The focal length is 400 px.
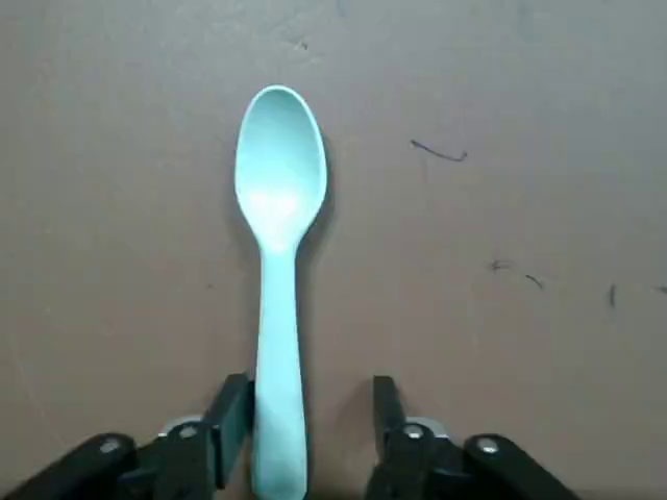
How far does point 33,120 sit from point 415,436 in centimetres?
17.6

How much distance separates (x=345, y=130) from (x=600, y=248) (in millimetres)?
99

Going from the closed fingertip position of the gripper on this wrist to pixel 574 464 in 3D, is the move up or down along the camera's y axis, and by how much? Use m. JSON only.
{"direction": "down", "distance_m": 0.023}

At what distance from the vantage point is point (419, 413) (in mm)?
149

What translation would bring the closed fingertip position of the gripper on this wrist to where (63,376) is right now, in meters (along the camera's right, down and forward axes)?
(-0.101, -0.004, 0.006)

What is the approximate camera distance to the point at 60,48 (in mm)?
152

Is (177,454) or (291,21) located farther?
(291,21)

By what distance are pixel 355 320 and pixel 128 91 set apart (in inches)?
4.76

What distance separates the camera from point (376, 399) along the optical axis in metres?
0.132

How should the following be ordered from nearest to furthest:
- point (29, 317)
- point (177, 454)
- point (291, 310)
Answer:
1. point (177, 454)
2. point (291, 310)
3. point (29, 317)

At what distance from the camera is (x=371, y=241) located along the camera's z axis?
14.7 centimetres

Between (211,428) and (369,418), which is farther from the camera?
(369,418)

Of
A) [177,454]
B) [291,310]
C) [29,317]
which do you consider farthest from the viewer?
[29,317]

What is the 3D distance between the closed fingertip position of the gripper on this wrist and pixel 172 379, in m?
0.055

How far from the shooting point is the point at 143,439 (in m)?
0.160

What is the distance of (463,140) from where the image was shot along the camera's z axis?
141mm

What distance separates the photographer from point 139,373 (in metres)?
0.158

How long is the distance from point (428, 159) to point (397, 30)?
0.046 m

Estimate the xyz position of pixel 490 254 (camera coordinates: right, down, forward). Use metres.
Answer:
(0.055, 0.001, 0.143)

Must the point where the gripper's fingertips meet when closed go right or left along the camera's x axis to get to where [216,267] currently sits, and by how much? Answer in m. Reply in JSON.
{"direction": "left", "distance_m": 0.036}

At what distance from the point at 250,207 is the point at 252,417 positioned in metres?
0.077

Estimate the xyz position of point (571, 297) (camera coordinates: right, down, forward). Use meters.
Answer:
(0.084, 0.016, 0.142)

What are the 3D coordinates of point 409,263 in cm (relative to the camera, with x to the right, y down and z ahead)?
(2.7, 0.4, 14.6)

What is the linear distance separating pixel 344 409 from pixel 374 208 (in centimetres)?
7.6

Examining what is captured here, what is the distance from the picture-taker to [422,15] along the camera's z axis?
13.9 cm

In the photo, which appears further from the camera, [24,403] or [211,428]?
[24,403]

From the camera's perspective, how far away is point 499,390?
0.479 feet
